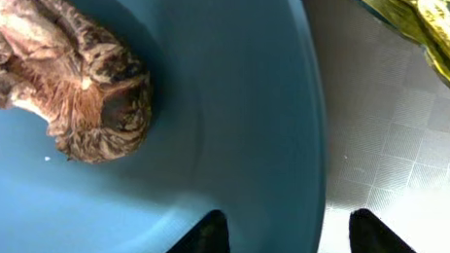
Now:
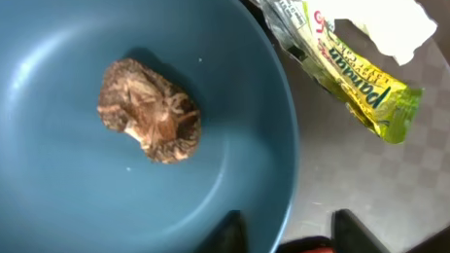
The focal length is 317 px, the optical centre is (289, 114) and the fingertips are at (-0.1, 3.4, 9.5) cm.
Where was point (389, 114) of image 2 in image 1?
out of view
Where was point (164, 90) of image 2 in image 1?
[77, 34]
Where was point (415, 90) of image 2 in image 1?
out of view
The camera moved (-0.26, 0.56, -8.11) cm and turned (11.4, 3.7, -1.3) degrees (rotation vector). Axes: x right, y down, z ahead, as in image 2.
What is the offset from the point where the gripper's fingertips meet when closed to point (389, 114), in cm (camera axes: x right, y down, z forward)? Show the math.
In image 1: out of view, so can't triangulate
Depth by eye: about 16.5 cm
Right of the camera = (x - centre x) * depth / focal length = (389 - 289) * 16.5 / 317 = 5.2 cm
Down from the camera = (y - centre y) * depth / focal length = (114 - 114) * 16.5 / 317 = 0.0 cm
From the fingertips = (right, down, depth) - fingertips = (5.2, 0.0, 16.5) - (-0.1, 3.4, 9.5) = (5.3, -3.4, 7.0) cm
Between the fingers? no
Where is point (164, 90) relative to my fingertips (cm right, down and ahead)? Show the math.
In image 1: (77, 34)
Lens distortion: small
Without the rotation = (77, 34) rotated by (-11.4, -3.7, 1.3) degrees = (55, 92)
Shift in x = 55 - 164 = -109 px
Pixels from centre = 55 - 289 = -234 px
Depth = (focal length * move right - pixels from centre * move ahead) / shift = (317 * (-0.26) - (-234) * (-8.11)) / (-109) = (-82.42 - 1897.74) / (-109) = -1980.16 / (-109) = 18.2 cm
Right of the camera = (x - centre x) * depth / focal length = (164 - 289) * 18.2 / 317 = -7.2 cm
Down from the camera = (y - centre y) * depth / focal length = (90 - 114) * 18.2 / 317 = -1.4 cm
From the fingertips = (right, down, depth) - fingertips = (-7.2, -1.4, 18.2) - (-0.1, 3.4, 9.5) = (-7.1, -4.8, 8.7) cm
Between the fingers? no
